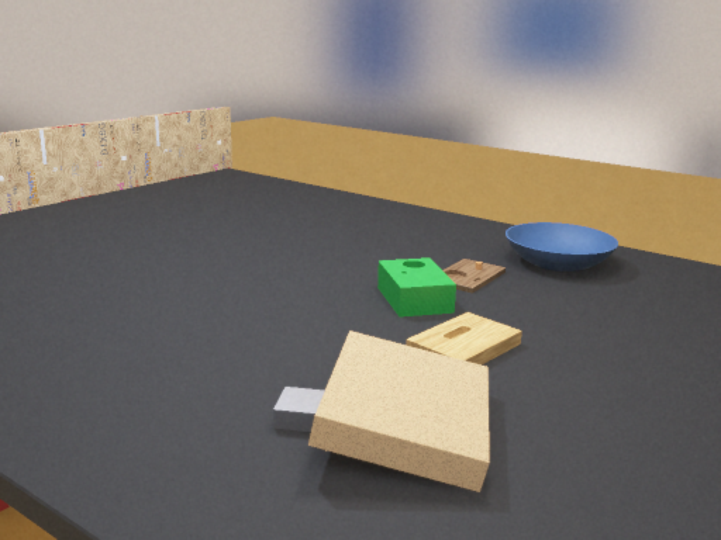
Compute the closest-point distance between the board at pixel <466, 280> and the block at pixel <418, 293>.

0.3 inches.

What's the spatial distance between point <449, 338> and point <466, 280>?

8.3 inches.

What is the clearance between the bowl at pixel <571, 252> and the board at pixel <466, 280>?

1.4 inches.

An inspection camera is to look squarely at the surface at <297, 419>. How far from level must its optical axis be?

1 deg.

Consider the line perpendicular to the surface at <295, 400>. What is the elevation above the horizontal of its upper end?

90 deg.

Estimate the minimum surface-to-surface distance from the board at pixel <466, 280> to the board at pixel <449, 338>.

4.6 inches.

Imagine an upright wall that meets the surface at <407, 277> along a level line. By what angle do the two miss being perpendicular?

0 deg.

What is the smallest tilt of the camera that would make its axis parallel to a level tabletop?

19 deg.

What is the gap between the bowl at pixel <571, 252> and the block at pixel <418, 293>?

6.2 inches.

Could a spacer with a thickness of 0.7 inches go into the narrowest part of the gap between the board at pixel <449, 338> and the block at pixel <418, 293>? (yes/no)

Yes.

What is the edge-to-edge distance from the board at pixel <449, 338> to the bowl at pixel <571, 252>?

9.0 inches.

